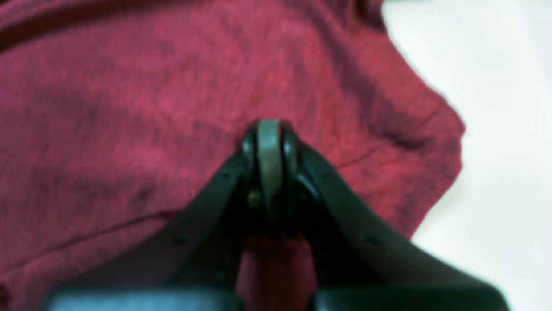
From point (118, 135), how far is point (409, 165)? Measure in cm.

16.1 cm

Estimate the camera's range to point (315, 159). Measure in cm.

9.2 cm

distance point (246, 9) and point (106, 217)
Measure in cm.

14.4 cm

